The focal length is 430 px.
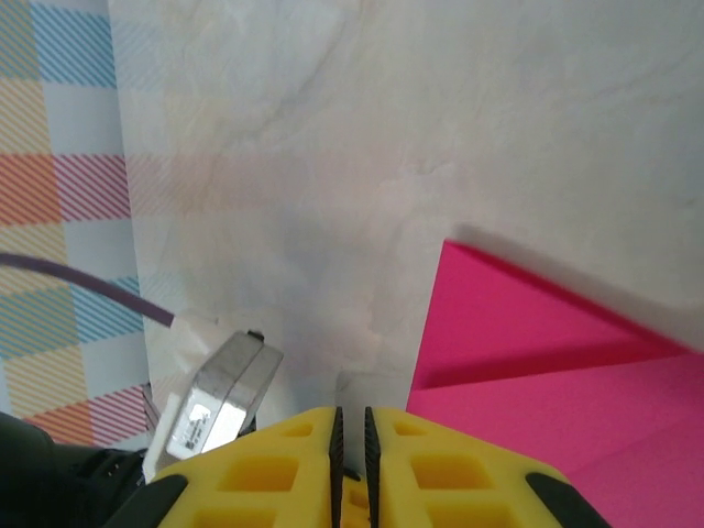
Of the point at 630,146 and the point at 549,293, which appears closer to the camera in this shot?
the point at 630,146

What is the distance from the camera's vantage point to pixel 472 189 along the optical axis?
143 millimetres

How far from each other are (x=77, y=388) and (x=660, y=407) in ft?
2.279

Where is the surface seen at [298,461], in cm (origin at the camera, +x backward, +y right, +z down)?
(-6.7, -0.7, 3.0)

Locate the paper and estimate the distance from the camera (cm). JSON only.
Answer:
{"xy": [550, 352], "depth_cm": 12.7}

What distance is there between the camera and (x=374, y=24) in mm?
167

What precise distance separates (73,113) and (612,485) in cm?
65.0

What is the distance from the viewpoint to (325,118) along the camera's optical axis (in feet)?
0.658

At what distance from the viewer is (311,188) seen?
0.717 ft

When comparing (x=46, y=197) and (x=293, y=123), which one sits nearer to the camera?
(x=293, y=123)

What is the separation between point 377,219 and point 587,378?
0.318 ft

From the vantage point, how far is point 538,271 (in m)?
0.129

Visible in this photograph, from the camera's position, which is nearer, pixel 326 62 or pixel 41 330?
pixel 326 62

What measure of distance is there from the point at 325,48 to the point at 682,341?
172 millimetres

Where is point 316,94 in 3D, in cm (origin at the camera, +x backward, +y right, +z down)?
(-20.4, -1.4, -8.1)

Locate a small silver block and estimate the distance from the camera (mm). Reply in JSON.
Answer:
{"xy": [215, 402], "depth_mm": 155}

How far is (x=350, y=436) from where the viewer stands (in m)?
0.223

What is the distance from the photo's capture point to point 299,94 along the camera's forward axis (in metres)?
0.215

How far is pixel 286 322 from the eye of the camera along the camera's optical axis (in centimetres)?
26.0

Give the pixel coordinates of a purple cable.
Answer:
(76,277)
